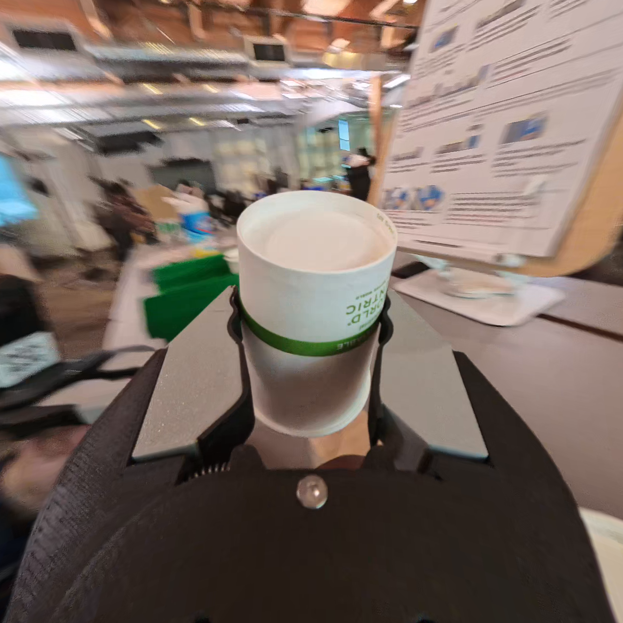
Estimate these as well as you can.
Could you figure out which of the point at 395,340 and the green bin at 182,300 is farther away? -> the green bin at 182,300
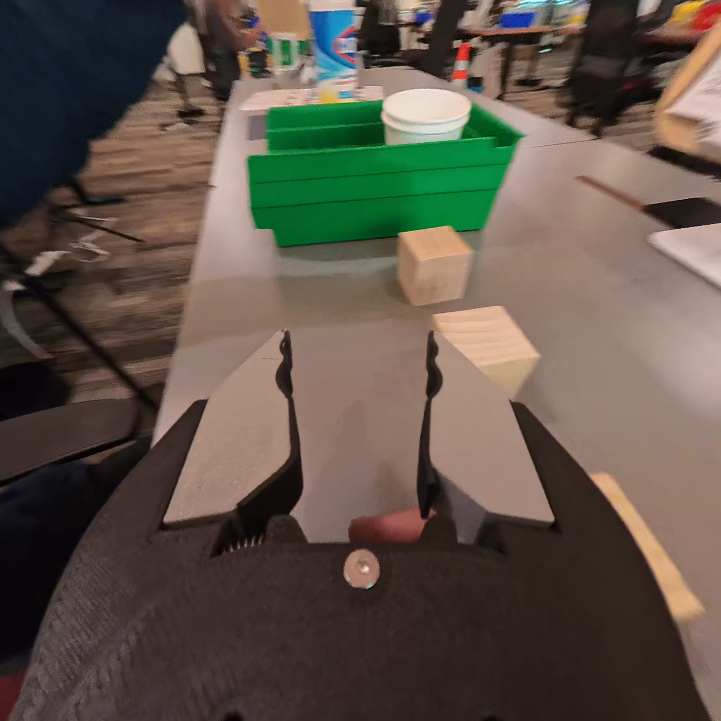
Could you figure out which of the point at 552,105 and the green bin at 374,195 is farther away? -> the point at 552,105
